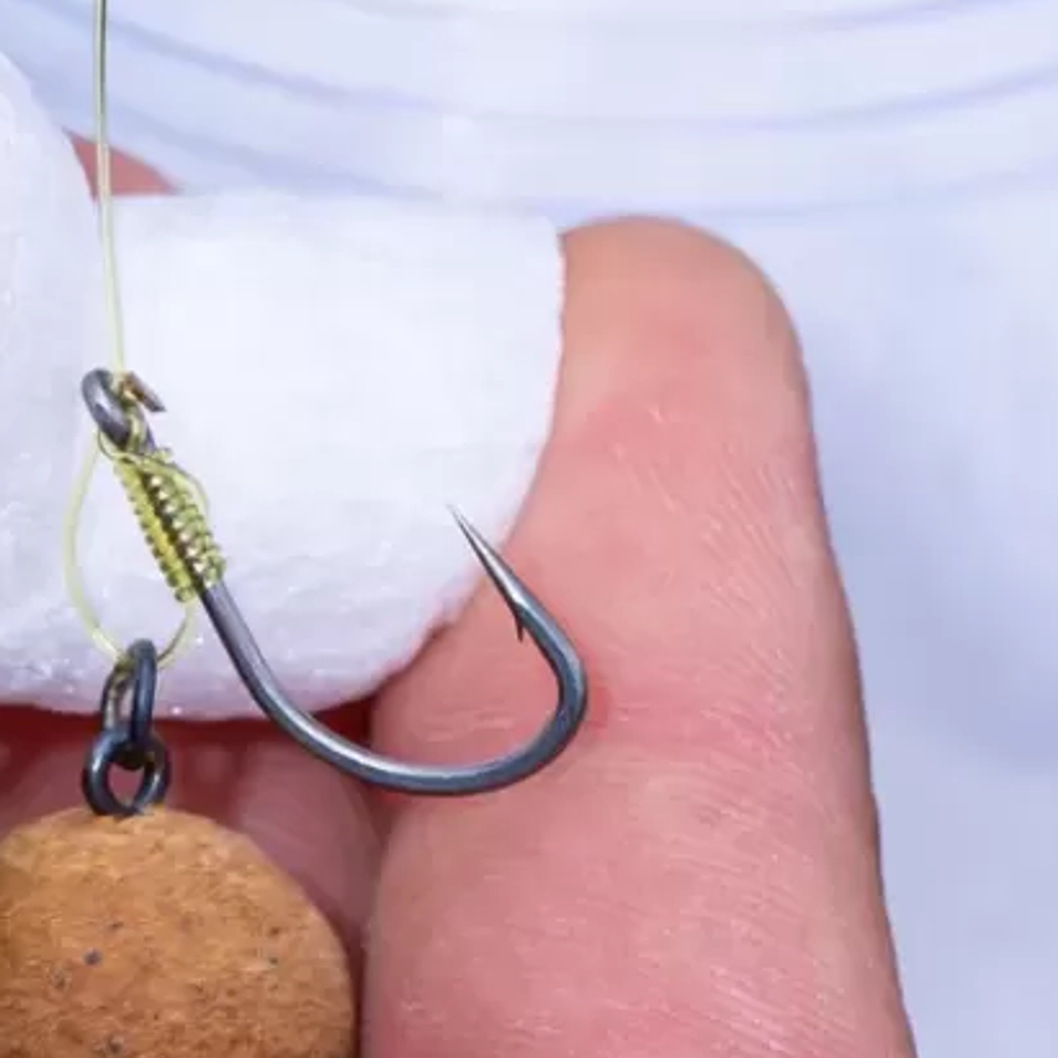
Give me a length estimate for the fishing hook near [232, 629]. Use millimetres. 20 millimetres.
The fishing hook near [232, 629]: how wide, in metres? 0.009 metres.
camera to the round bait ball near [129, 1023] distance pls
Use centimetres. 15.6 centimetres.
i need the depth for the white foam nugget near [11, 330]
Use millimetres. 159 millimetres.
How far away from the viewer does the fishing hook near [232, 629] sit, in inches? 6.4 inches.
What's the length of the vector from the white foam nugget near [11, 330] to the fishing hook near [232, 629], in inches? 0.5 inches.
